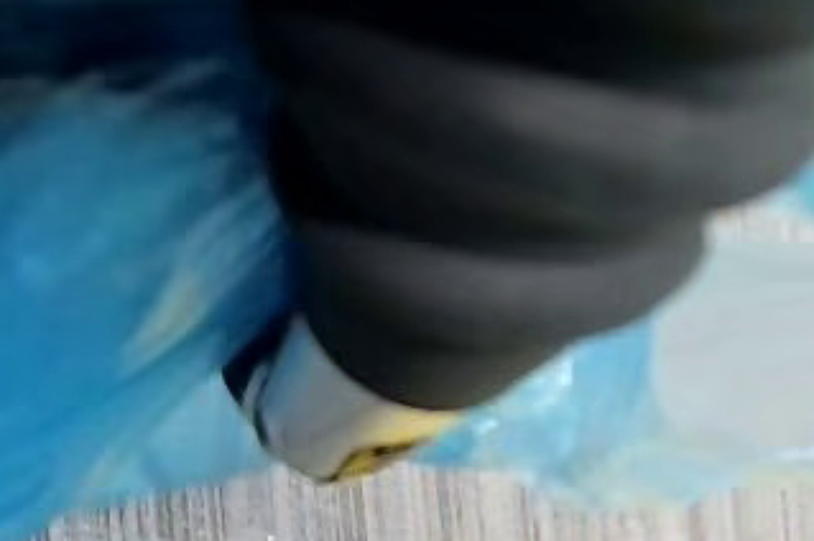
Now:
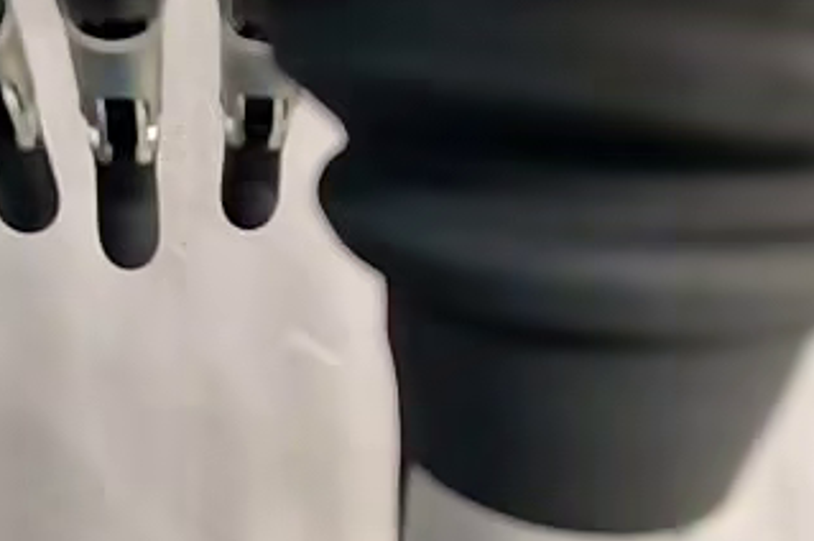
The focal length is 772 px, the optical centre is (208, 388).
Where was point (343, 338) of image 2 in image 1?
hidden
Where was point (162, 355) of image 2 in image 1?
hidden
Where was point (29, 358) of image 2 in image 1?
hidden
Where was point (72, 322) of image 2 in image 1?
hidden
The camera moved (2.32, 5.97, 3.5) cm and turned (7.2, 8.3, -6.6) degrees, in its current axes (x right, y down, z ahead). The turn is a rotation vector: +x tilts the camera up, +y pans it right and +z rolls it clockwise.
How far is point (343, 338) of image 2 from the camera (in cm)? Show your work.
In image 1: hidden, so can't triangulate
Estimated depth: about 82.0 cm
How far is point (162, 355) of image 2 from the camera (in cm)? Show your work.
In image 1: hidden, so can't triangulate
Estimated depth: about 68.3 cm
